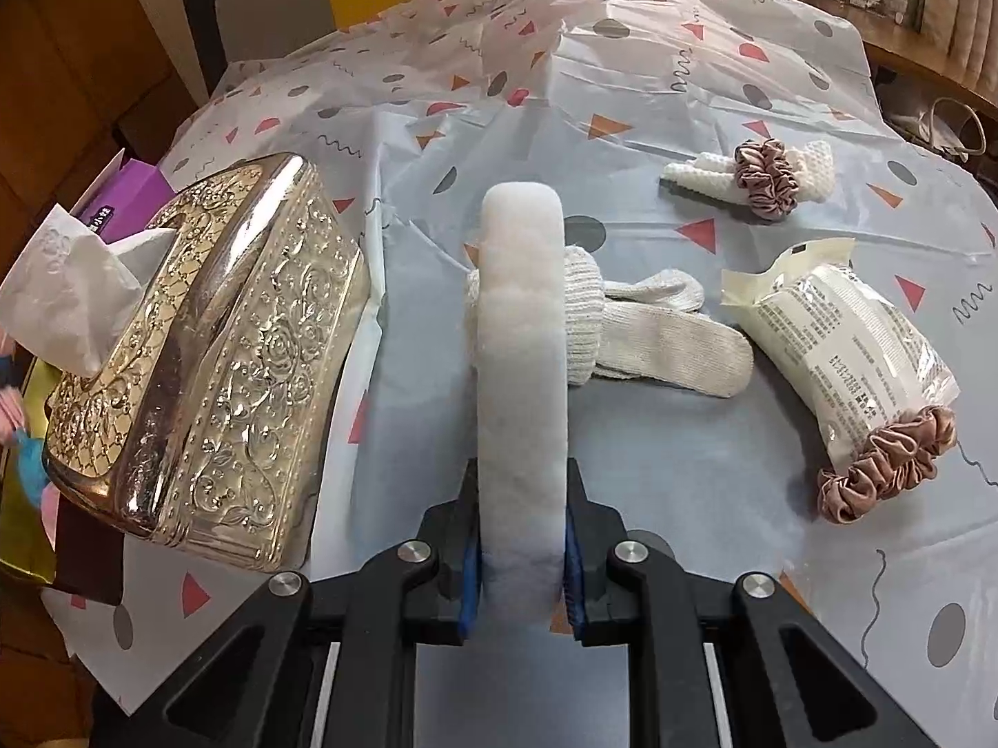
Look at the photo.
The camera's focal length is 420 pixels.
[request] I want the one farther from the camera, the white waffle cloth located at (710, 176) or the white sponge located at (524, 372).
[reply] the white waffle cloth
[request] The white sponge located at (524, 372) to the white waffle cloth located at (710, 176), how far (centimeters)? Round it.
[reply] 21 centimeters
